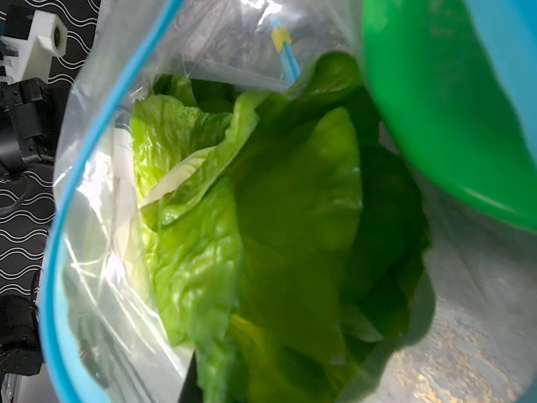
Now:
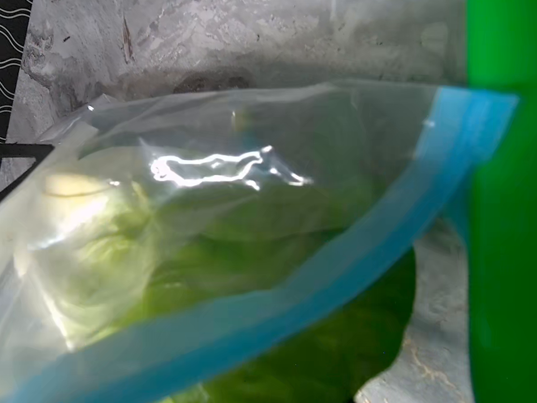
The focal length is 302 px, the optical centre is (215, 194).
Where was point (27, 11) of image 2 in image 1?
[95, 24]
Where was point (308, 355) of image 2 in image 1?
moved
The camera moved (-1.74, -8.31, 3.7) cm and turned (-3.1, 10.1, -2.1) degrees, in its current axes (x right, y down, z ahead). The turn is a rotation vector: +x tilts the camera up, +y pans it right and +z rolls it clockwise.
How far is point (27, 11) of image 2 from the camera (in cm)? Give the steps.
Match in image 1: (95, 24)
Lens distortion: small, but non-square pixels can throw off triangulation
Depth by eye ≈ 54.4 cm
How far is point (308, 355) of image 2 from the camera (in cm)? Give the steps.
Match in image 1: it moved, so can't triangulate
Depth by eye ≈ 8.2 cm
